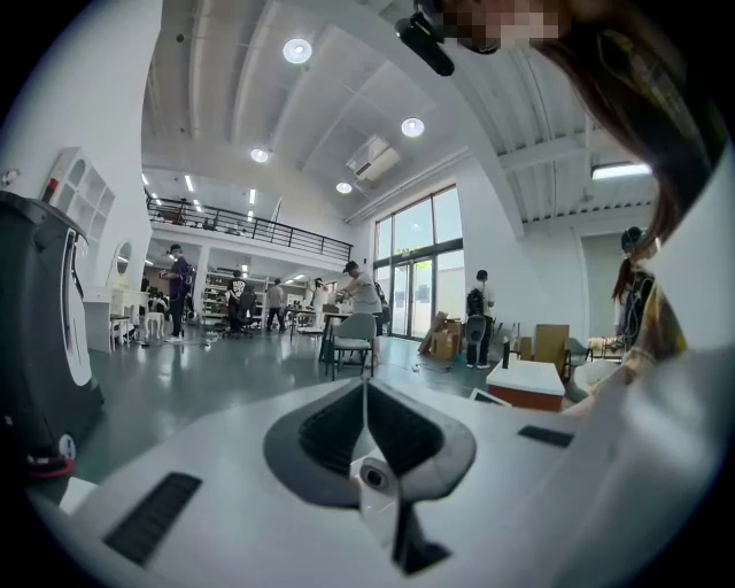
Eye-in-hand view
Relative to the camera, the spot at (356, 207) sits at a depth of 6.25 m.
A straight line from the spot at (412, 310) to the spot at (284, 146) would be 6.19 m long.
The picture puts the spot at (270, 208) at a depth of 6.08 m.
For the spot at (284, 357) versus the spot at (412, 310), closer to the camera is the spot at (284, 357).
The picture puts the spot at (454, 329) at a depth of 3.00 m.
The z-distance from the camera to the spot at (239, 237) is 4.20 m.
